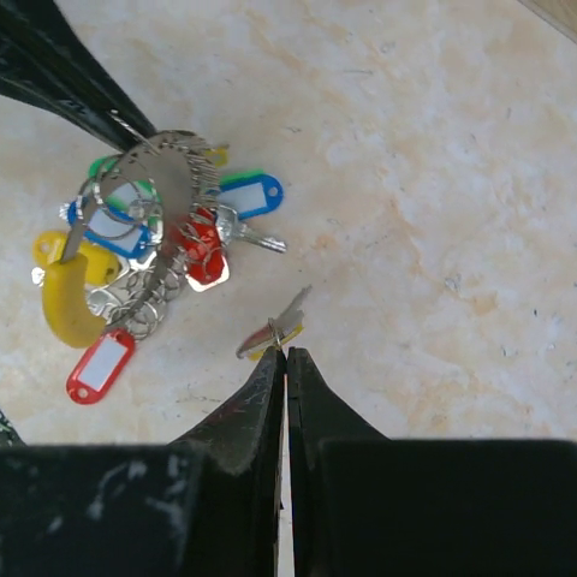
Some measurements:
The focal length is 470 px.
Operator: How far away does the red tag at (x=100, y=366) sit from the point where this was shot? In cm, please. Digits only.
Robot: 26.9
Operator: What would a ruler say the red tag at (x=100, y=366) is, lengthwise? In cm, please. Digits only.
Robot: 4.8
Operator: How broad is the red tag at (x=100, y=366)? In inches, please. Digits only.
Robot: 0.8
